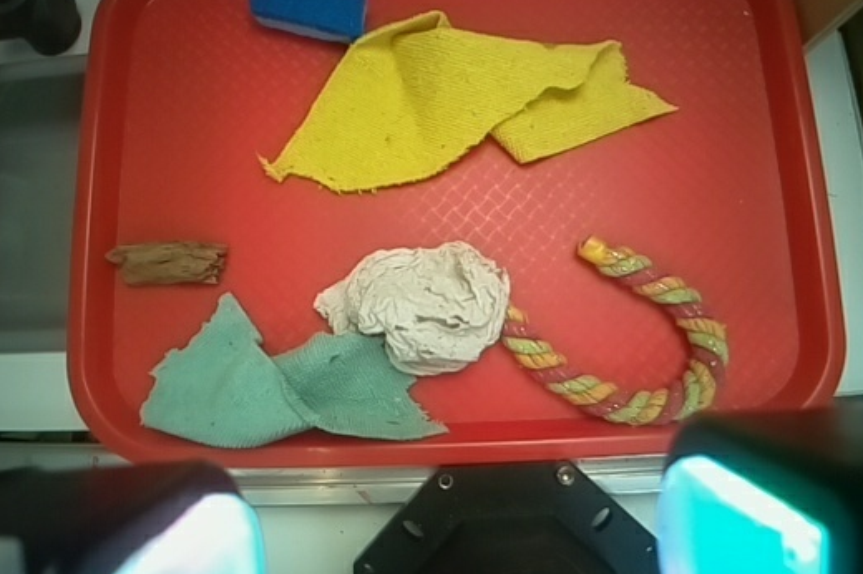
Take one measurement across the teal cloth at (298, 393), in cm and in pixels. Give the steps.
Real size ≈ 14.7 cm
Edge pixels: (167, 354), (434, 434)
Size in the image = sqrt((434 - 167)^2 + (434 - 354)^2) = 279 px
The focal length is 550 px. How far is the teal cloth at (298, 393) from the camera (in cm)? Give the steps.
Distance = focal length * real size / size in the image = 550 * 14.7 / 279 = 29.0 cm
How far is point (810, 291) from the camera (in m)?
0.284
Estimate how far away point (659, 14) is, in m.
0.310
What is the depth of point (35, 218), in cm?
30.2
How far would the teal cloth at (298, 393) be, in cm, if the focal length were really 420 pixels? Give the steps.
Distance = focal length * real size / size in the image = 420 * 14.7 / 279 = 22.1 cm
